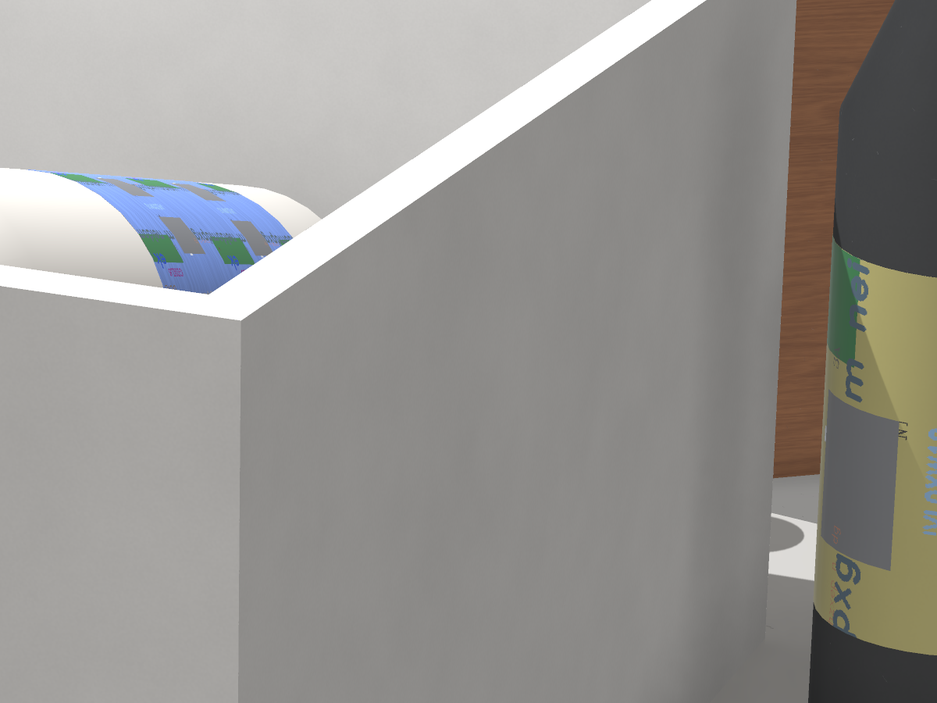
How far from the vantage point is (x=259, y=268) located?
922 mm

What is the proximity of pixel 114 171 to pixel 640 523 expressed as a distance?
0.246 m

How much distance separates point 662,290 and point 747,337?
9.1 cm

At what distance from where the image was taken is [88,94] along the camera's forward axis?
1327 millimetres

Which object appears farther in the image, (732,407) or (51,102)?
(51,102)

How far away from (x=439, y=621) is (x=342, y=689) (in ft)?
0.202

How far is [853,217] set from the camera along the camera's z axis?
1178 mm

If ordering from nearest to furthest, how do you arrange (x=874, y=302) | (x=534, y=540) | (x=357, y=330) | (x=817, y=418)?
(x=357, y=330), (x=534, y=540), (x=874, y=302), (x=817, y=418)

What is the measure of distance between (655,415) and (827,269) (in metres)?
3.000

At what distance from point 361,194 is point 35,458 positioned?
0.359ft

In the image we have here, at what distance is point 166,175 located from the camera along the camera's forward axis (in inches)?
52.17

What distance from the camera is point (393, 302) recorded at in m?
0.969

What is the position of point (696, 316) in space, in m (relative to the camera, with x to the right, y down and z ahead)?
(0.064, -0.010, 1.196)

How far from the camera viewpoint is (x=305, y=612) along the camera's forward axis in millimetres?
944

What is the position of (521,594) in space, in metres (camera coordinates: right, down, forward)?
(0.014, 0.062, 1.084)

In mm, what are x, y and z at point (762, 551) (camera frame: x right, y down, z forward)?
(89, 60, 1295)

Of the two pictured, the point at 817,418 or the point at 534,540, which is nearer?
the point at 534,540

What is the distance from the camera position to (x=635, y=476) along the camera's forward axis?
1163 millimetres

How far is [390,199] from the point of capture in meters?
0.974

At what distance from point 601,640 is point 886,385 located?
0.355 ft

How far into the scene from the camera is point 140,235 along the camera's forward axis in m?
1.137

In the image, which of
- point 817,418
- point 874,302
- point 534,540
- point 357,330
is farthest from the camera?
point 817,418

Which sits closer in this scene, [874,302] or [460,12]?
[874,302]
